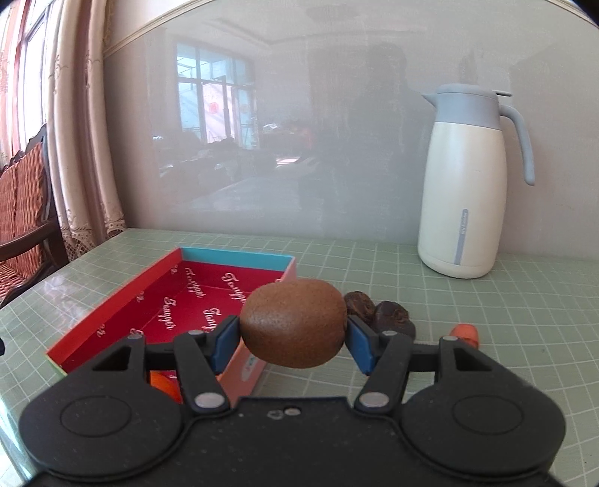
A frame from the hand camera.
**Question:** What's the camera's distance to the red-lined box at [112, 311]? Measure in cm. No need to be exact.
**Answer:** About 25 cm.

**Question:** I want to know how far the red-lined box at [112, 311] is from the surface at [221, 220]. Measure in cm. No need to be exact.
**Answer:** My estimate is 38 cm.

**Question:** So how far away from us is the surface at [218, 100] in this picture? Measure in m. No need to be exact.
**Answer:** The surface at [218, 100] sits about 0.49 m away.

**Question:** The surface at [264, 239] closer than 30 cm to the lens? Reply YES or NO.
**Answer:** NO

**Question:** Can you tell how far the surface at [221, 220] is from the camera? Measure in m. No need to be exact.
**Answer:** Maybe 0.60 m.

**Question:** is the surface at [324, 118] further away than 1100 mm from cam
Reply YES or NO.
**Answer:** NO

